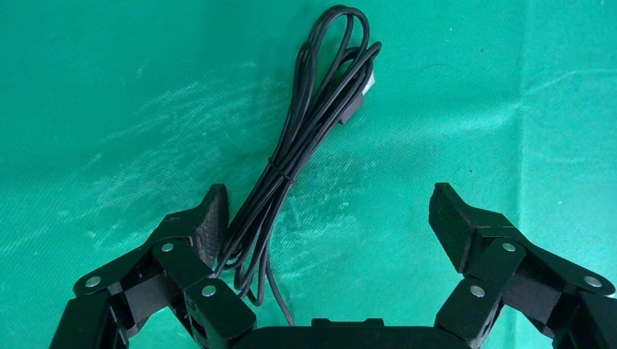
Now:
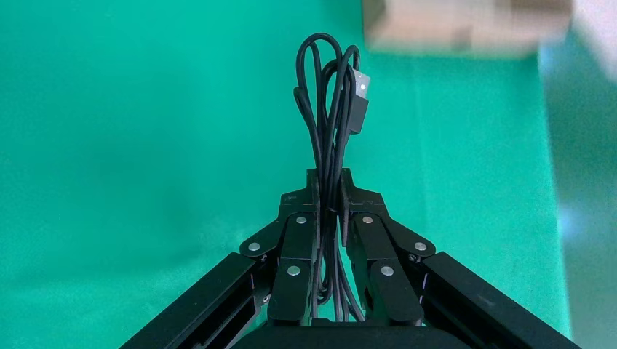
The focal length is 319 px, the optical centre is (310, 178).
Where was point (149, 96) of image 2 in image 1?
out of view
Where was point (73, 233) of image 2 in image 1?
out of view
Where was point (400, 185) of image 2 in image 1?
[485, 13]
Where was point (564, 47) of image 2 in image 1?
out of view
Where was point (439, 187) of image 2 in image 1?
[545, 18]
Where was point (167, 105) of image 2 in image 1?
out of view
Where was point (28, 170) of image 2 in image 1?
out of view
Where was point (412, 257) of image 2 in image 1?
on the gripper
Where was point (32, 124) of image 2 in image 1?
out of view
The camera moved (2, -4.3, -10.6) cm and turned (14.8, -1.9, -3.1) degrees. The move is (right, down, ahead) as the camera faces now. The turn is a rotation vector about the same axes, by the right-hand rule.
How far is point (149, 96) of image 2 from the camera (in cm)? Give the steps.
Same point in image 1: out of view, so can't triangulate
Estimated depth ≈ 24.4 cm
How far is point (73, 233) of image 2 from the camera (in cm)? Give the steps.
Same point in image 1: out of view, so can't triangulate
Estimated depth ≈ 22.9 cm
